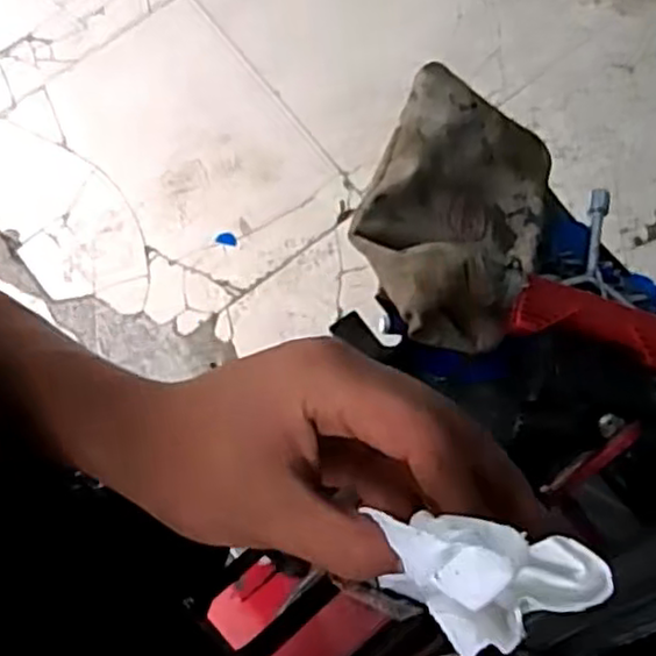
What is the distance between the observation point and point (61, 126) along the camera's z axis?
1.628m

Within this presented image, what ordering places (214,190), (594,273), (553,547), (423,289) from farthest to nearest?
(214,190) → (594,273) → (423,289) → (553,547)

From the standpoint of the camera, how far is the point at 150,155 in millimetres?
1615

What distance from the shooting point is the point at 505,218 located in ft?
2.091

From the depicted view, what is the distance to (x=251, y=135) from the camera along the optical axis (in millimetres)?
1624

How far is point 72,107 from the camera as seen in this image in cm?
163.3

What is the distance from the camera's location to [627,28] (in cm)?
165.5

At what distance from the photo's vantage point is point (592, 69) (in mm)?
1649

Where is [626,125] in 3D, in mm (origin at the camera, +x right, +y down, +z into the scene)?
(615, -416, 1612)

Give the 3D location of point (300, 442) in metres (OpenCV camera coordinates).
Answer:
(-0.008, 0.036, 0.244)

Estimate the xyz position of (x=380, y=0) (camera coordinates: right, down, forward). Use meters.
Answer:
(0.115, -0.697, 1.703)

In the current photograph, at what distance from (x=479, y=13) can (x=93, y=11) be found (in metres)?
0.813

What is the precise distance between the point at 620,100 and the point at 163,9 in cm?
97.1

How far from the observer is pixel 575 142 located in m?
1.611

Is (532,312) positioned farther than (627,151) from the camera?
No

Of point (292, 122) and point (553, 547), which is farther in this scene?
point (292, 122)

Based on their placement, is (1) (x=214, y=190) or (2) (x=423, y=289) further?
(1) (x=214, y=190)

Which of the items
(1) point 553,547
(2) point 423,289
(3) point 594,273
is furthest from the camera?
(3) point 594,273

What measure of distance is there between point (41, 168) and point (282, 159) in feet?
1.581

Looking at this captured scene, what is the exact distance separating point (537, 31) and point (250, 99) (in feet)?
2.053

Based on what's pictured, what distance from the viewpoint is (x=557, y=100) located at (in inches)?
64.48

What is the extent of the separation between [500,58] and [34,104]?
977 mm

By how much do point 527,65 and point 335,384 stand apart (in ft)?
5.254
